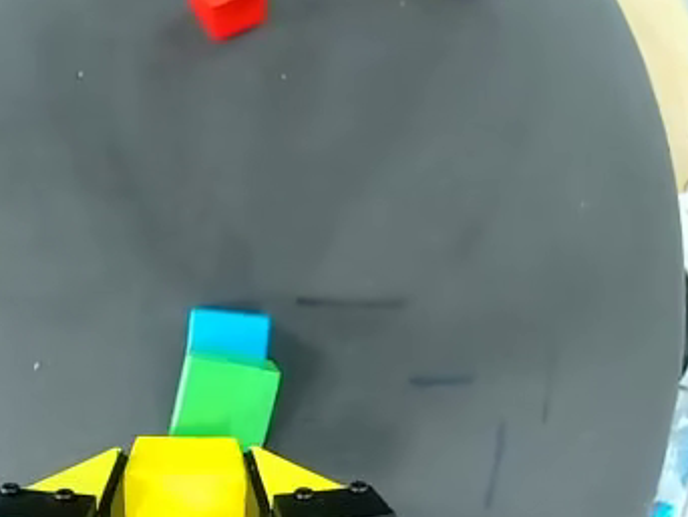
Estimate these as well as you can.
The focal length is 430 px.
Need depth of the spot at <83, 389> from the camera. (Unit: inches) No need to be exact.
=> 6
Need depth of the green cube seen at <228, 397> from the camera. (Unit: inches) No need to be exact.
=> 5
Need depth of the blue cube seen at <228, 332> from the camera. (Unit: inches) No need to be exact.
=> 6
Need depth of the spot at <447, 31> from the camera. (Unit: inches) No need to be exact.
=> 9
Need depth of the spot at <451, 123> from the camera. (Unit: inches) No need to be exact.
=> 9
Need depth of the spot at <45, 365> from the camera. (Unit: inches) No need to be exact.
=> 6
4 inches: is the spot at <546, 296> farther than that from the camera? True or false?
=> true
